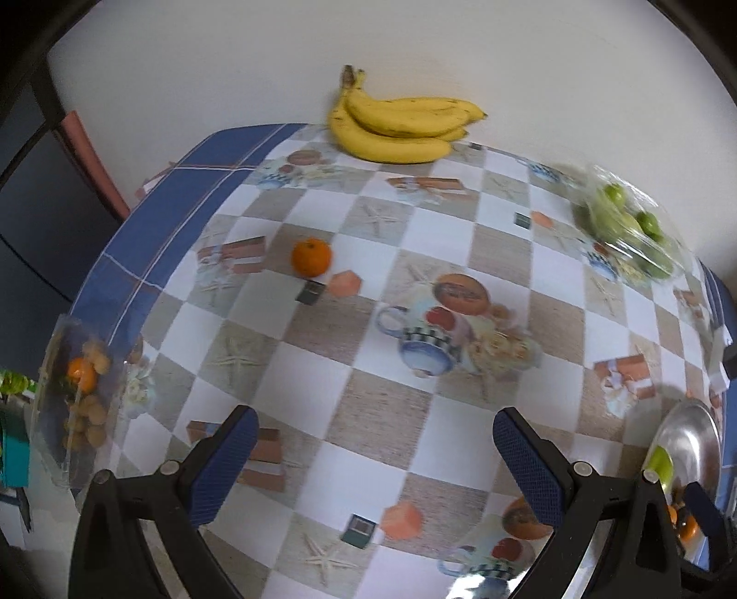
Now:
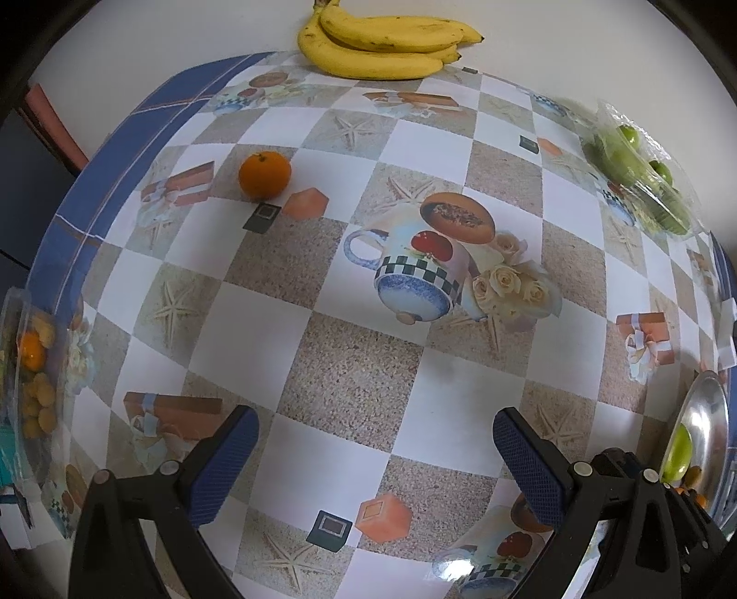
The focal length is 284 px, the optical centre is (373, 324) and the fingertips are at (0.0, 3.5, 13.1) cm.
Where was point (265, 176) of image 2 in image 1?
[313, 261]
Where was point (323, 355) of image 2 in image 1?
[359, 399]
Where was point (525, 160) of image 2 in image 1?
[518, 236]
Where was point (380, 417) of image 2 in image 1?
[401, 444]
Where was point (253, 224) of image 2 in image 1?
[303, 297]
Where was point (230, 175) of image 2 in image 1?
[280, 251]
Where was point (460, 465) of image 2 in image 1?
[460, 481]
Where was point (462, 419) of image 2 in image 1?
[461, 446]
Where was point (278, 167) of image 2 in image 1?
[323, 253]
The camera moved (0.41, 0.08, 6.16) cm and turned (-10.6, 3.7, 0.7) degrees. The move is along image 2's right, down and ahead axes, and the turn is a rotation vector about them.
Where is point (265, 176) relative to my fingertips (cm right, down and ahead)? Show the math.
In image 1: (313, 261)
Lens distortion: too large to triangulate
Depth by eye: about 16.0 cm
Right of the camera: about -7.2 cm
Down from the camera: about -9.8 cm
Offset = (right, down, depth) - fingertips = (-7.2, -9.8, 16.0) - (0.0, 3.5, 13.1) = (-7.2, -13.3, 2.9) cm
Would closing now pinch that exact spot? no
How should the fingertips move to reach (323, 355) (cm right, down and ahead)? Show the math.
In image 1: (359, 399)
Lens distortion: small
Without the rotation = (359, 399) rotated by (10.6, -3.7, -0.7) degrees = (342, 345)
Disparity in x = 342 - 323 = 19 px
Pixels from centre = 342 - 373 = -31 px
Depth = (focal length * move right - pixels from centre * move ahead) / disparity = (284 * 0.41 - (-31) * 6.16) / 19 = (116.44 - (-190.96)) / 19 = 307.4 / 19 = 16.2 cm
Right of the camera = (x - centre x) * depth / focal length = (323 - 373) * 16.2 / 284 = -2.9 cm
Down from the camera = (y - centre y) * depth / focal length = (355 - 324) * 16.2 / 284 = 1.8 cm
Offset = (right, down, depth) - fingertips = (-2.9, 1.8, 16.2) - (0.0, 3.5, 13.1) = (-2.9, -1.7, 3.1) cm
Would closing now pinch that exact spot? no
